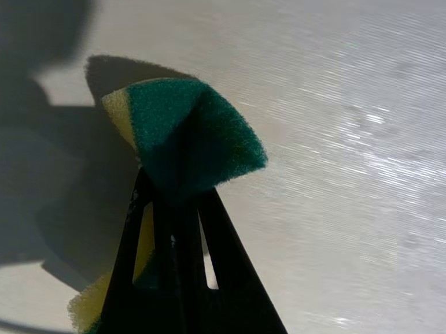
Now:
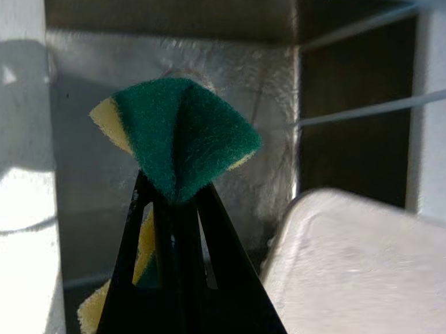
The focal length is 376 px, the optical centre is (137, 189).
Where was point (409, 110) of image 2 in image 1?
out of view
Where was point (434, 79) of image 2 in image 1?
out of view
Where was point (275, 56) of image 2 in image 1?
out of view
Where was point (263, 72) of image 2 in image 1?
out of view
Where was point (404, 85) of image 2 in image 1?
out of view
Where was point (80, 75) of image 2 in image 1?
out of view
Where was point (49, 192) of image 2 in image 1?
out of view
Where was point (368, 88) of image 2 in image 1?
out of view
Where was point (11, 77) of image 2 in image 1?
out of view
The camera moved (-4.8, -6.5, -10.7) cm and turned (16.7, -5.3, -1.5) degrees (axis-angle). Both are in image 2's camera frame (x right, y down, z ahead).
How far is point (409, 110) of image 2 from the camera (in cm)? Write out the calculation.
In image 1: out of view, so can't triangulate
Depth ~ 53.6 cm
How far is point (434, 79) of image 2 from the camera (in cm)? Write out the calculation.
In image 1: out of view, so can't triangulate
Depth ~ 54.7 cm
